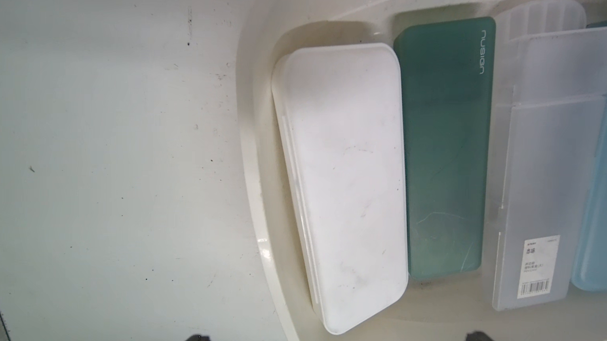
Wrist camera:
How wide is the frosted at pixel (548, 192), for grasping purposes? In cm, please. Return JSON.
=> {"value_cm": 8.1}
Whats the length of the frosted at pixel (548, 192)
In cm, please. Return JSON.
=> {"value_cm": 21.1}
In this picture, how far from the camera is the frosted at pixel (548, 192)? In cm, please. Return JSON.
=> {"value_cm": 21.5}
